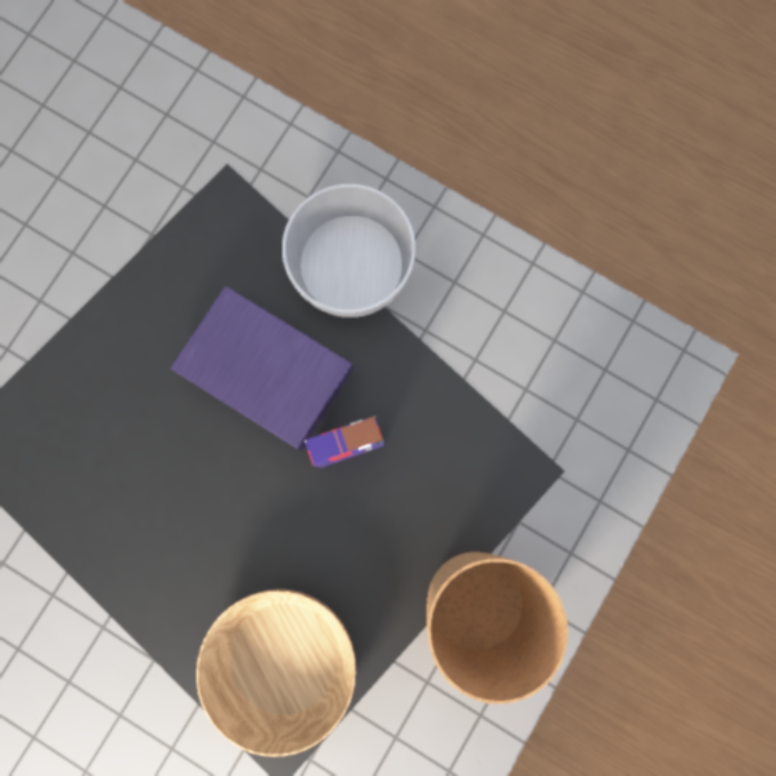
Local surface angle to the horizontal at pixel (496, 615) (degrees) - 0°
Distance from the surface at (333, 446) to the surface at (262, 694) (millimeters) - 214 millimetres
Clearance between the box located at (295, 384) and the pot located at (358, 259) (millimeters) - 24 millimetres
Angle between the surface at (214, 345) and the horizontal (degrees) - 0°
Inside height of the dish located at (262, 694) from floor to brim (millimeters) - 44 millimetres
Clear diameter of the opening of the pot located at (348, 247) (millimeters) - 100 millimetres
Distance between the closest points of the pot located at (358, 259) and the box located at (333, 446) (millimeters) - 84 millimetres
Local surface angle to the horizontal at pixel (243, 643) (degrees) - 0°
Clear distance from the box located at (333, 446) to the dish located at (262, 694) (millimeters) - 96 millimetres
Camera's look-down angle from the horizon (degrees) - 83°
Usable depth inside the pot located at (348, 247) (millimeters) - 45 millimetres
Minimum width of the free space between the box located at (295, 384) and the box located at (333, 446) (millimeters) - 6 millimetres
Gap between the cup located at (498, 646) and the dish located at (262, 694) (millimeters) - 59 millimetres
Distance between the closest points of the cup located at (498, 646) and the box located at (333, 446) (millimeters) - 102 millimetres
